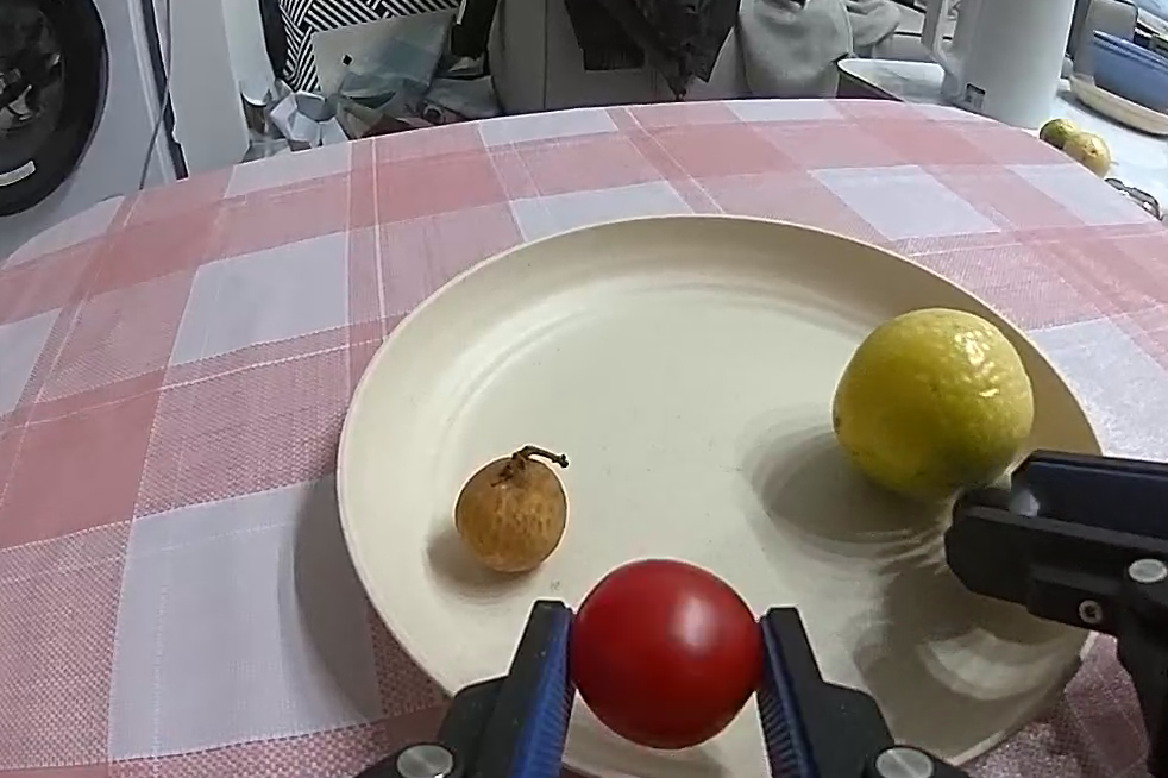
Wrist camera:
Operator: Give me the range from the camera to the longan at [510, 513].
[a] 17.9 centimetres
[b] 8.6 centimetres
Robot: [a]
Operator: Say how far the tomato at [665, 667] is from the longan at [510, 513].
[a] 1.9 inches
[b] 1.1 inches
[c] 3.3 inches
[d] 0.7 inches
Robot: [c]
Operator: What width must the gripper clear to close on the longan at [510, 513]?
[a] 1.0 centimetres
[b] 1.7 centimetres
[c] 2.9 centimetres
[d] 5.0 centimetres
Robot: [c]
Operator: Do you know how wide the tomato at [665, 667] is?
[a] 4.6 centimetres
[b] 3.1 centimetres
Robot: [b]
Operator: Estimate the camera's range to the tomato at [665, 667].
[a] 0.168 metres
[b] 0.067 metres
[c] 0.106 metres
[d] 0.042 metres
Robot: [c]
